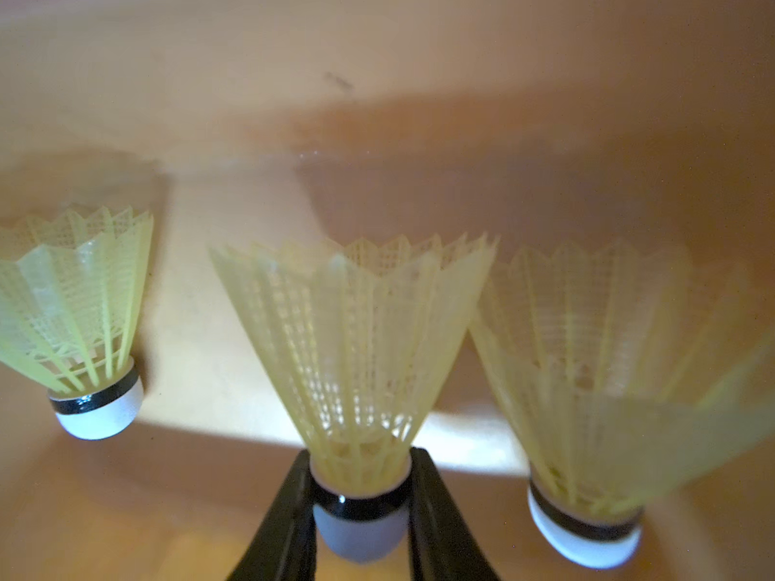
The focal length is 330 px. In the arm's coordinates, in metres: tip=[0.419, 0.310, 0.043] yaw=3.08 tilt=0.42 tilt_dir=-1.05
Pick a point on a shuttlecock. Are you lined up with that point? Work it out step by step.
Shuttlecock: at (36, 287)
Going straight down, the gripper lands at: (363, 470)
Gap right in the image ≈ -0.086 m
Gap up in the image ≈ 0.050 m
Image right, in the arm's axes = (cos(yaw), sin(yaw)) = (cos(3.08), sin(3.08)) = (-0.998, 0.062)
Image up, in the arm's axes = (-sin(yaw), cos(yaw)) = (-0.062, -0.998)
Move = gap right * image right + gap up * image up = -0.086 * (-0.998, 0.062) + 0.050 * (-0.062, -0.998) = (0.083, -0.055) m
Target = tip + move = (0.419, 0.310) + (0.083, -0.055) = (0.502, 0.255) m
Distance to move = sqrt(0.083^2 + (-0.055)^2) = 0.100 m
Lined up (within 0.02 m)? 0.100 >= 0.02, so no
